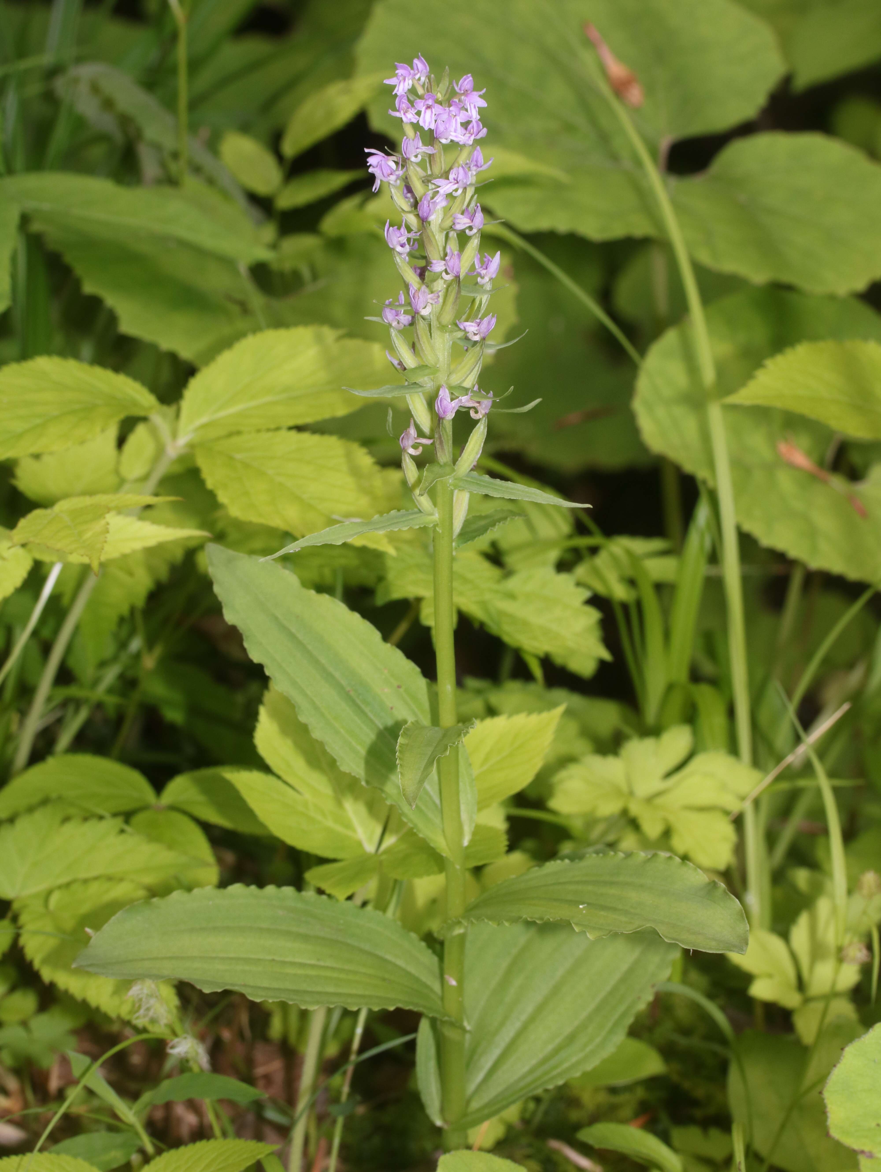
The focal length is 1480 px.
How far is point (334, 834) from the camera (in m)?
0.423
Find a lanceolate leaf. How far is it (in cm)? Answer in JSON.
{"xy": [270, 949], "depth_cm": 38.5}
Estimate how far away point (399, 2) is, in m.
0.674
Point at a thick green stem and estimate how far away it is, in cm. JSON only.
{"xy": [719, 488], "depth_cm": 51.2}
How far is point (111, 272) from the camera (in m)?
0.569
